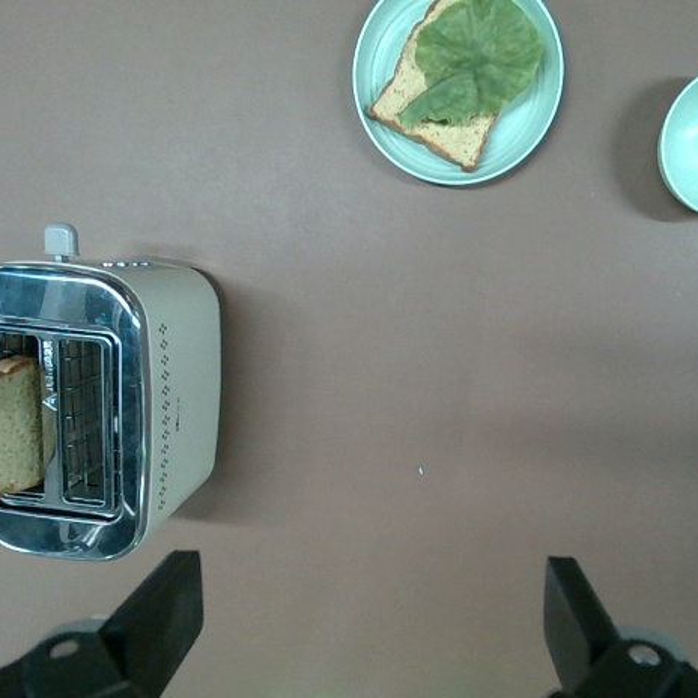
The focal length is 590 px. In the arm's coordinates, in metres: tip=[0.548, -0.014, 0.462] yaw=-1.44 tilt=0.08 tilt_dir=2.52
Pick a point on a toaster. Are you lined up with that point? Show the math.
Toaster: pixel (89, 406)
Spot straight below the gripper: (426, 361)
Error right in the picture ≈ -0.279 m
Error up in the picture ≈ -0.016 m
Picture right, in the arm's axes = (cos(yaw), sin(yaw)) = (cos(-1.44), sin(-1.44)) = (0.130, -0.991)
Picture up, in the arm's axes = (-sin(yaw), cos(yaw)) = (0.991, 0.130)
Move = error right × picture right + error up × picture up = -0.279 × (0.130, -0.991) + (-0.016) × (0.991, 0.130) = (-0.052, 0.274) m
Target = tip + move = (0.548, -0.014) + (-0.052, 0.274) = (0.496, 0.260) m
Distance to move = √((-0.052)² + 0.274²) = 0.279 m
Lined up (within 0.02 m)? 0.279 ≥ 0.02, so no
